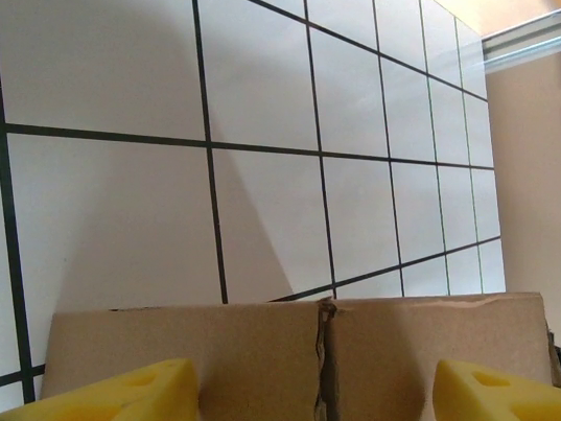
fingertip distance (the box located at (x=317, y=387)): 0.017 metres
